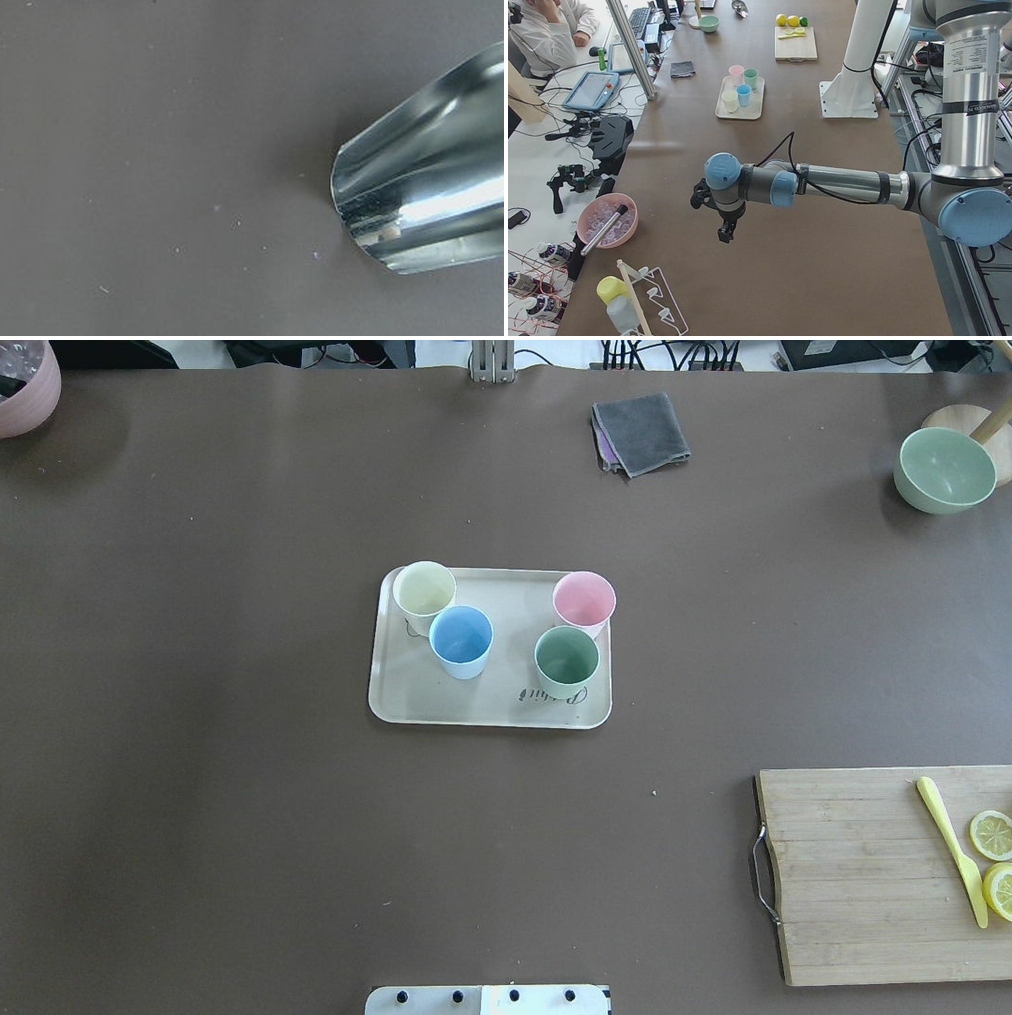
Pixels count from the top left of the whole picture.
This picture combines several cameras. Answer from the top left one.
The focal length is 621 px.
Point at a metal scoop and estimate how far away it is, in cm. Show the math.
Location: (473, 160)
Edge pixels: (457, 66), (495, 257)
Apparent span = √((495 − 457)² + (257 − 66)²) = 195 px
Physical span ≈ 9.6 cm
Depth = focal length × physical span ÷ apparent span = 621 × 9.6 ÷ 195 = 30.6 cm
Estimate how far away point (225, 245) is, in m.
0.34
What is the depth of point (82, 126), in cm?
36.6
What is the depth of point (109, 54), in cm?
37.0
